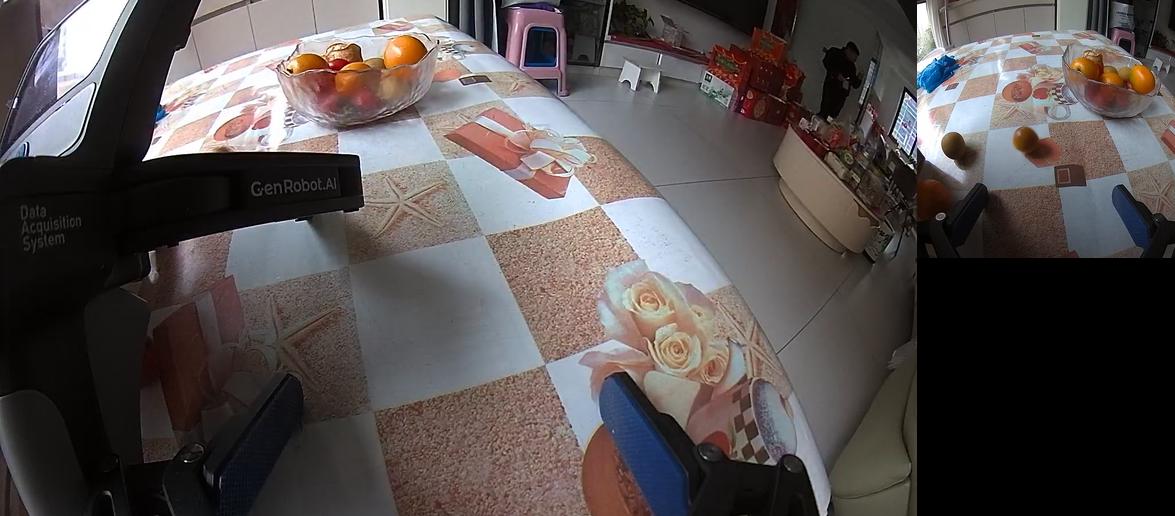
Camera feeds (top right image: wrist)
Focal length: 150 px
Q: How far does the camera sit from the yellow-green round fruit at <952, 145> in millimeters? A rough figure will do.
A: approximately 119 mm
Q: How wide should I open the fingers to get around the small orange fruit at <1025, 138> in millimeters? A rough figure will do.
A: approximately 22 mm
Q: How far do you reckon the yellow-green round fruit at <952, 145> is from the larger orange at <930, 202> in millimeters? A rough figure will do.
A: approximately 59 mm
Q: Estimate depth: the larger orange at <930, 202>. Measure in millimeters. A rough figure will do.
A: approximately 75 mm
